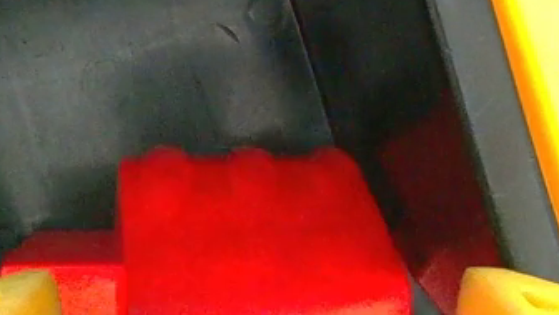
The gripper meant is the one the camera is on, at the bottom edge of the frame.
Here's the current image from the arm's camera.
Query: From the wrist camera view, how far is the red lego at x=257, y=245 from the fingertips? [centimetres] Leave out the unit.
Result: 4.0
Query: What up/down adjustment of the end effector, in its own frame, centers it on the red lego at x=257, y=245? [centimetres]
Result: down 2.0
